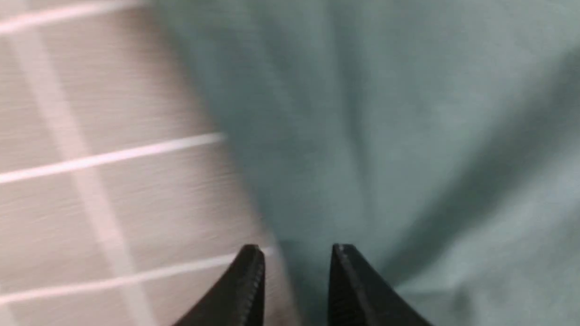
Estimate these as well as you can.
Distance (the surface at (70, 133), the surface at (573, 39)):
14.2 cm
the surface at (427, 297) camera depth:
13.6 cm
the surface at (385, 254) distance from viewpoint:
13.3 cm
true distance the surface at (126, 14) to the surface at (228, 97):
3.4 cm
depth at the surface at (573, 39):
11.7 cm
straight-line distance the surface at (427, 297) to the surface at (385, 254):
2.0 cm
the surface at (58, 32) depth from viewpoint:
11.3 cm
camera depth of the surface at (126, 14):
11.2 cm
